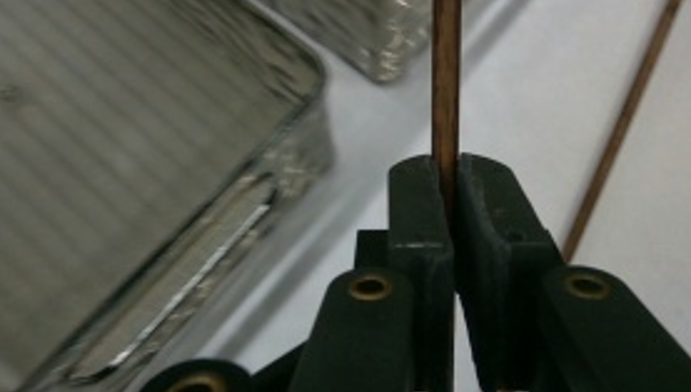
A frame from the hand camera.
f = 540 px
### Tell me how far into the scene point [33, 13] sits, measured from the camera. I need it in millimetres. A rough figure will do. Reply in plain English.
Roughly 260 millimetres from the viewpoint.

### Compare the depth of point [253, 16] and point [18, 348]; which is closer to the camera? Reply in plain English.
Point [253, 16].

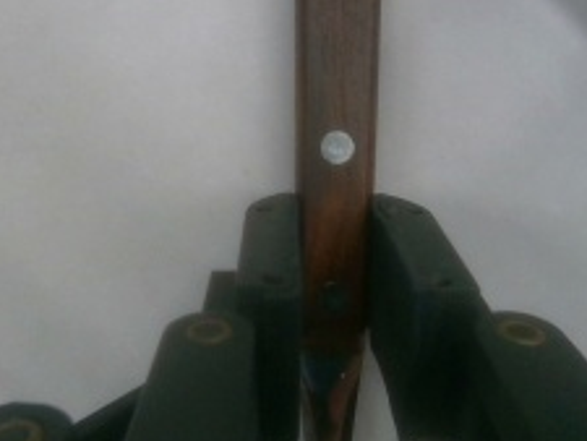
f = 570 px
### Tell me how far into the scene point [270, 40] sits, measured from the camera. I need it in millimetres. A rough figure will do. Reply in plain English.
Roughly 114 millimetres from the viewpoint.

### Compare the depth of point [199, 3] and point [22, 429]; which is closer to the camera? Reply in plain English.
Point [22, 429].

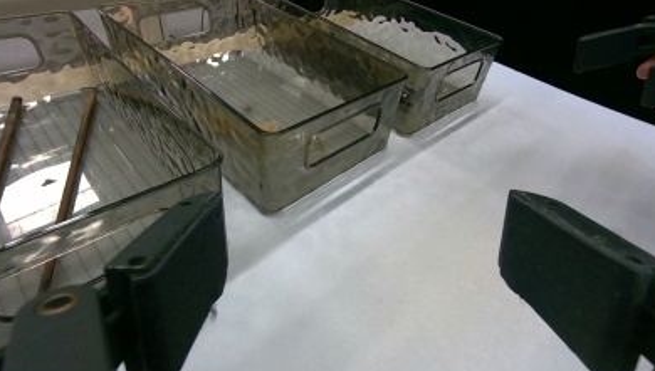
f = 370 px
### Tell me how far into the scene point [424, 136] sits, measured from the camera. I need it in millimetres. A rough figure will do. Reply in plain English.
Roughly 380 millimetres from the viewpoint.

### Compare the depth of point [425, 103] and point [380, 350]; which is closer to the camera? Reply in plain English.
Point [380, 350].

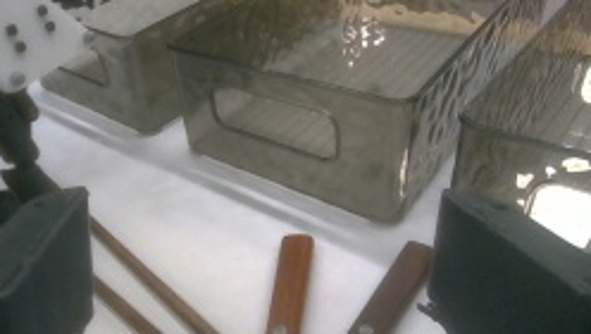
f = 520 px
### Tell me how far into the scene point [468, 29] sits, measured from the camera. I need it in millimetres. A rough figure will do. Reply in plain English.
Roughly 472 millimetres from the viewpoint.

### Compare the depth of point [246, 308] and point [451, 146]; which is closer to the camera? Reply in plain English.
Point [246, 308].

